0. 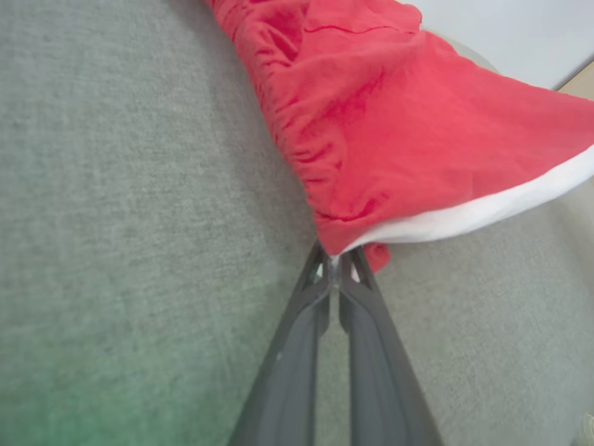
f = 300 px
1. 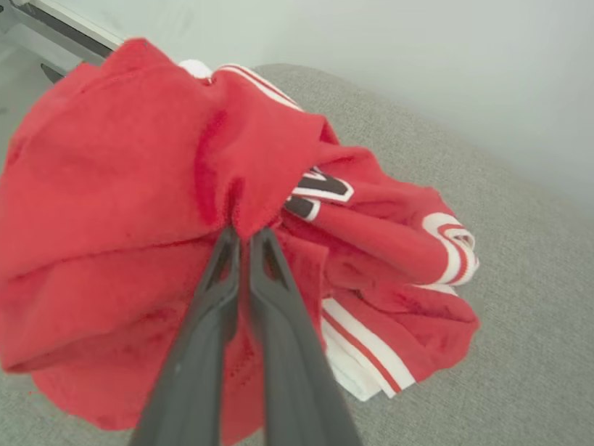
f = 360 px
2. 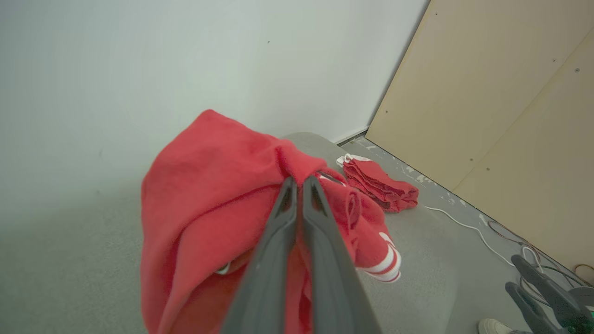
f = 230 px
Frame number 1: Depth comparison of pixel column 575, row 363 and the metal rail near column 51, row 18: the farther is the metal rail near column 51, row 18.
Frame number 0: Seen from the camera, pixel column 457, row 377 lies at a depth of 12.2 centimeters.
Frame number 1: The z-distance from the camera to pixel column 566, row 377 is 23.1 centimeters.
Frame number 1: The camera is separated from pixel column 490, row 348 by 22.6 centimeters.
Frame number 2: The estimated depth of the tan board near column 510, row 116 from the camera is 84.1 centimeters.
